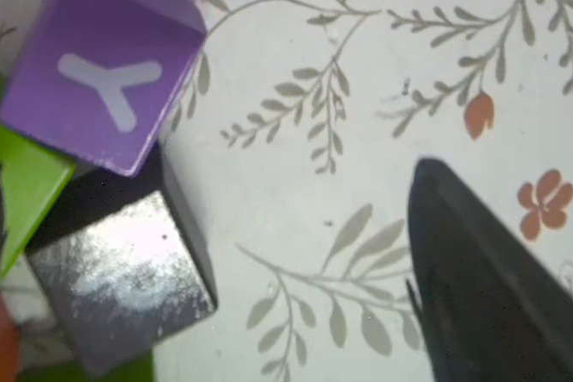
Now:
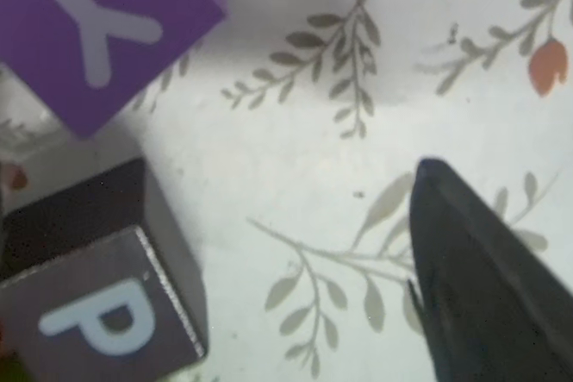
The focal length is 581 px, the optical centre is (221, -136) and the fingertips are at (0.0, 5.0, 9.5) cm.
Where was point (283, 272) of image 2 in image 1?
[264, 293]
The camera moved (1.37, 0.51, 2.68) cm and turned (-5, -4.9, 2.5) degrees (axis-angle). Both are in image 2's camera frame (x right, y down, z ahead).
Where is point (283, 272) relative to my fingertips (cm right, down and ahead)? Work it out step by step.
Match in image 1: (264, 293)
Lens distortion: small
Without the rotation = (264, 293) rotated by (5, 4.9, -2.5) degrees = (327, 220)
Parallax in y = 220 - 272 = -52 px
Pixels from centre = 220 - (-136) = 356 px
Depth = (focal length × move down - pixels from centre × move ahead) / parallax = (581 × 0.51 - 356 × 2.68) / (-52) = (296.31 - 954.08) / (-52) = -657.77 / (-52) = 12.6 cm
Right of the camera ≈ 1.4 cm
Down from the camera ≈ 8.3 cm
From the fingertips = (right, down, depth) - fingertips = (1.4, 8.3, 12.6) - (0.0, 5.0, 9.5) = (1.4, 3.3, 3.1) cm
Between the fingers? no
